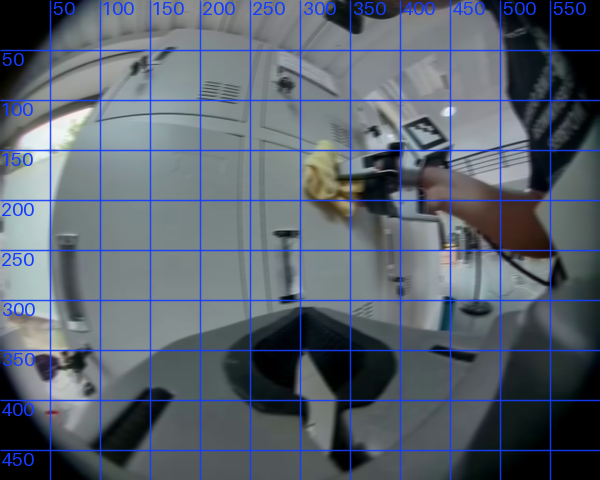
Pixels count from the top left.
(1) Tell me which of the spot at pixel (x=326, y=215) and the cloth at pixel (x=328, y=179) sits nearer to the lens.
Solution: the cloth at pixel (x=328, y=179)
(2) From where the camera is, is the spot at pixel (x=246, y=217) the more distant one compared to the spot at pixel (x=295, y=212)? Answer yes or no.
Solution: no
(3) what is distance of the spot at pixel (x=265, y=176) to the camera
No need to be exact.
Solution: about 0.20 m
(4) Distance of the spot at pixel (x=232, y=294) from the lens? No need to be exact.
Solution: about 0.16 m
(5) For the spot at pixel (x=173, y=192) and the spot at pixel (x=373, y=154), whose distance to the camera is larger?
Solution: the spot at pixel (x=373, y=154)
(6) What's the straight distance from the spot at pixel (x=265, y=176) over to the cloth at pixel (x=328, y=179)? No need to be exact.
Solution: about 0.10 m
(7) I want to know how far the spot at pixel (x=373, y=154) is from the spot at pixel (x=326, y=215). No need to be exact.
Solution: about 0.13 m
